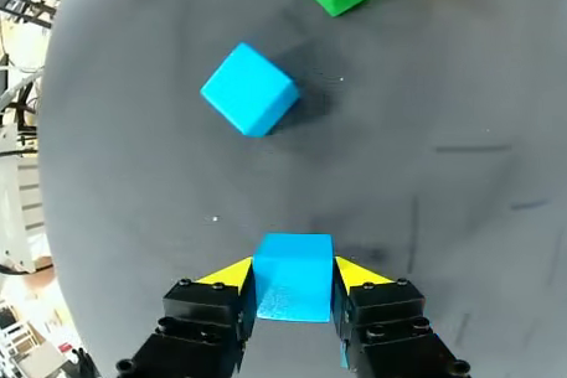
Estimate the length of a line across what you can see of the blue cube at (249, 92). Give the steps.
True span: about 2.9 cm
Edges: (227, 118), (274, 65)
Span in pixels = sqrt((274 - 227)^2 + (118 - 65)^2) = 71 px
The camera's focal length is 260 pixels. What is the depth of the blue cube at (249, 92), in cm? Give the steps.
Distance from the camera = focal length * true span / span in pixels = 260 * 2.9 / 71 = 10.6 cm
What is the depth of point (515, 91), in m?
0.116
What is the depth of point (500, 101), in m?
0.118
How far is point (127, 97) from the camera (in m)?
0.143
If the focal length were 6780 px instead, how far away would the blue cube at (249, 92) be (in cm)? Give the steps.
Distance from the camera = focal length * true span / span in pixels = 6780 * 2.9 / 71 = 276.9 cm
